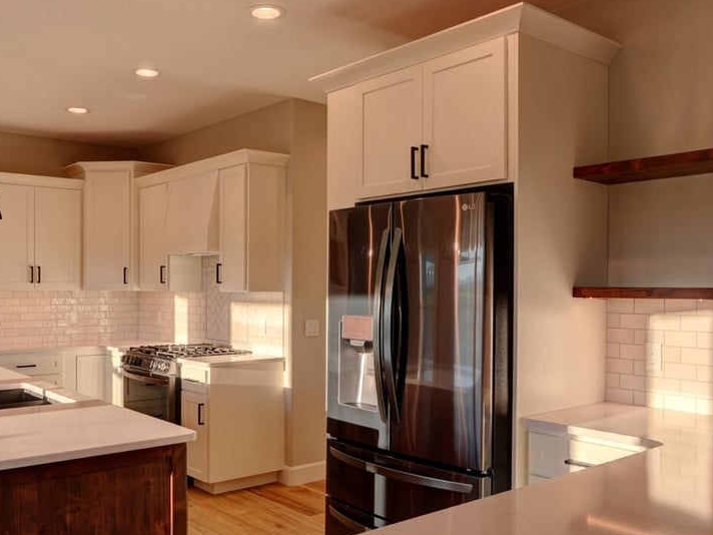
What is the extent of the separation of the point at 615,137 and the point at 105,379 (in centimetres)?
420

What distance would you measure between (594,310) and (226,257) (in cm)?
268

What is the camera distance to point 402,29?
362 cm

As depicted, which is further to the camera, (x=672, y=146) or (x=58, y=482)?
(x=672, y=146)

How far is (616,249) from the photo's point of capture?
316cm

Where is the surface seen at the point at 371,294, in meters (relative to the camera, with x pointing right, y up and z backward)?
(0.06, -0.11, -3.07)

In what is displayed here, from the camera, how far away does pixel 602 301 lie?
3176 mm

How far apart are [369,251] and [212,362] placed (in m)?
1.91

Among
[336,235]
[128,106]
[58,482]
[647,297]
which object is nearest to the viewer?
[58,482]

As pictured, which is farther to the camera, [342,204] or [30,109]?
[30,109]

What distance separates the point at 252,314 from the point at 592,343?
2762mm

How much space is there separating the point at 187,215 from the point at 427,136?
270 cm

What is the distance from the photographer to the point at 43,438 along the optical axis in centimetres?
227

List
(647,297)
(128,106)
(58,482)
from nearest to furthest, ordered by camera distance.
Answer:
(58,482) → (647,297) → (128,106)

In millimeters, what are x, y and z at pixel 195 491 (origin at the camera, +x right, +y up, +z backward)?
(-1070, -1489, -4783)

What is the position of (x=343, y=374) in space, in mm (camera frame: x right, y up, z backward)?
(-57, -469, -3215)

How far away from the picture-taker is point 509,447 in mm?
2758

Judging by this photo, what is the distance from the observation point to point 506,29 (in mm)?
2797

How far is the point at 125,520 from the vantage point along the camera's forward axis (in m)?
2.30

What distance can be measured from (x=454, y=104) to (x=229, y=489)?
119 inches

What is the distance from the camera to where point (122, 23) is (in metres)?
3.49

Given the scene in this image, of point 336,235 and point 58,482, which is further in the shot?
point 336,235

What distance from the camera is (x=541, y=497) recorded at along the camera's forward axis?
158 centimetres
